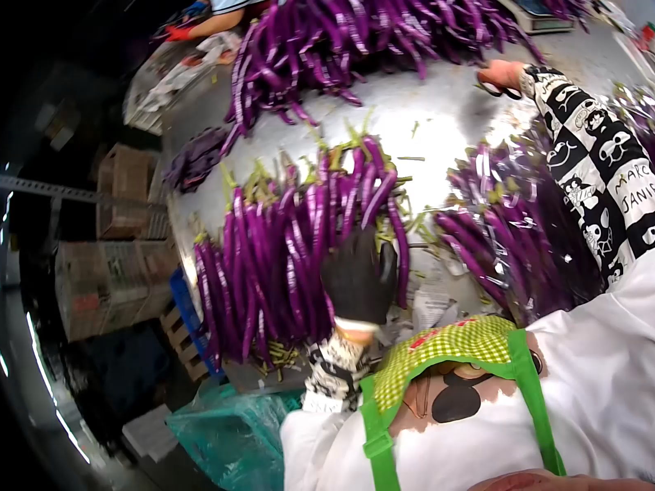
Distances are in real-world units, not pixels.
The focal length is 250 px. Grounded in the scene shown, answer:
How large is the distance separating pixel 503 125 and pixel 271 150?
557 mm

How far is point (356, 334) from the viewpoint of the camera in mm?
322

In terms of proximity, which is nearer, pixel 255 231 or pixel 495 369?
pixel 495 369

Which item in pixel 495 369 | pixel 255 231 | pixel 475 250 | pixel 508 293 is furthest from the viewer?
pixel 255 231

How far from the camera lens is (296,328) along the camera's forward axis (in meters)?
0.485

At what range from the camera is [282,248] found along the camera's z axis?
0.481 meters

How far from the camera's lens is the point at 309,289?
1.535ft

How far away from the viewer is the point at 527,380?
0.460 ft

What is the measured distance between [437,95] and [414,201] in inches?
10.45

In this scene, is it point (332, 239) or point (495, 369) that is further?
point (332, 239)

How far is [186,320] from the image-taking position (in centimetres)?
117.5

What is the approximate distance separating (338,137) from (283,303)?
378 mm

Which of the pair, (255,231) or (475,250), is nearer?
(475,250)

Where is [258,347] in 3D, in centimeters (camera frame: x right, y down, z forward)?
(-17.9, 25.3, 57.8)

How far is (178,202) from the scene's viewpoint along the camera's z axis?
69.7 centimetres

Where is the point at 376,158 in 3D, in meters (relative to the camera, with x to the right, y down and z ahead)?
(0.092, -0.170, 0.462)

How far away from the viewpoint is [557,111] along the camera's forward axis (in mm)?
176

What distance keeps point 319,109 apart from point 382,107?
5.93 inches

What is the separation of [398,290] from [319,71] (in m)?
0.479

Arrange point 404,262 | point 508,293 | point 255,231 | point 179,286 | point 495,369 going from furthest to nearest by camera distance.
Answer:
1. point 179,286
2. point 255,231
3. point 404,262
4. point 508,293
5. point 495,369

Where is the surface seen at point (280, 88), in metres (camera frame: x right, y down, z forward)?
(-0.117, -0.347, 0.472)

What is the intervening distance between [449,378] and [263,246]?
0.415 meters

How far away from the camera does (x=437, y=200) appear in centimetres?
46.3
